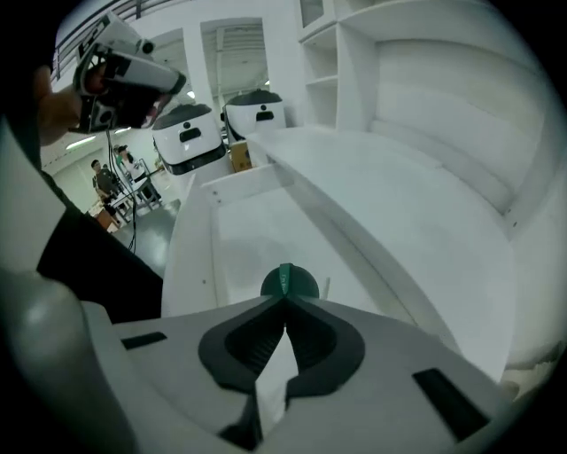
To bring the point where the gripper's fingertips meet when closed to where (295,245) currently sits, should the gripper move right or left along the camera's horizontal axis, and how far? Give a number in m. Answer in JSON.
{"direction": "right", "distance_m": 0.028}

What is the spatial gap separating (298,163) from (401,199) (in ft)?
0.63

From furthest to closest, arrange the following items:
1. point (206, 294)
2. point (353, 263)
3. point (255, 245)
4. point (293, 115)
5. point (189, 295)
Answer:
point (293, 115) → point (255, 245) → point (353, 263) → point (206, 294) → point (189, 295)

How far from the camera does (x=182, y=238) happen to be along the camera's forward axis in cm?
17.3

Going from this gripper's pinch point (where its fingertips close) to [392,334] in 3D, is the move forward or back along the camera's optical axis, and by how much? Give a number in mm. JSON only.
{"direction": "back", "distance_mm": 63}

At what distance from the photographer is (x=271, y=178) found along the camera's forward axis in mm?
403

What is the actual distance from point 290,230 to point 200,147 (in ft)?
3.57

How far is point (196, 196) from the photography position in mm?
283

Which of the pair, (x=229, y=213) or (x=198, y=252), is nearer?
(x=198, y=252)

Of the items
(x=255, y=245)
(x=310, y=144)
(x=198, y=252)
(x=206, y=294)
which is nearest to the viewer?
(x=206, y=294)

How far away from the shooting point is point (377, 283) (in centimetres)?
20.3

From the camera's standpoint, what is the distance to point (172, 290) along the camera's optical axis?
11.0 cm

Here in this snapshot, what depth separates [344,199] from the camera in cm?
16.1

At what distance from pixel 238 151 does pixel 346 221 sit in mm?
1003

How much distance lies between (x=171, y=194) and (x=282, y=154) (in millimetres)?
3183

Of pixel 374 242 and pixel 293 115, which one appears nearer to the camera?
pixel 374 242

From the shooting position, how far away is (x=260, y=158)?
45.7cm

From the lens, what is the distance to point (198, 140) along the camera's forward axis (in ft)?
2.69

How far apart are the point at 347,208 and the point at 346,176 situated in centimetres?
8.8

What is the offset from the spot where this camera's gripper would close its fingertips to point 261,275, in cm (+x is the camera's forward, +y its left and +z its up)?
(13.0, 3.6, -3.4)

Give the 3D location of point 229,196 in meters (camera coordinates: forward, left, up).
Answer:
(0.384, 0.171, 0.097)

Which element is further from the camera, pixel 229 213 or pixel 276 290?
pixel 229 213

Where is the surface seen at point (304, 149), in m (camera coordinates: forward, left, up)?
(0.317, -0.050, 0.206)

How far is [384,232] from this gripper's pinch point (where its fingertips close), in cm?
12.0

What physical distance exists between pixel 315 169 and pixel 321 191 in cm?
7.0

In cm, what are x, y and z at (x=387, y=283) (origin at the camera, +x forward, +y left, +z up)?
(19.6, -18.5, -9.9)

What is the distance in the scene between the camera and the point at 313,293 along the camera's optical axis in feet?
0.39
